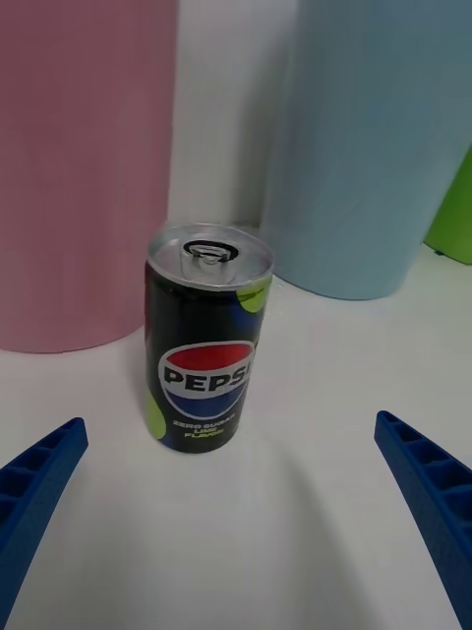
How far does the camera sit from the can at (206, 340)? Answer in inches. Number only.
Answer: 5.9
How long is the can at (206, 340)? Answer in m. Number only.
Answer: 0.112
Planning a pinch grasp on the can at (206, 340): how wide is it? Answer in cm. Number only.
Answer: 5.0
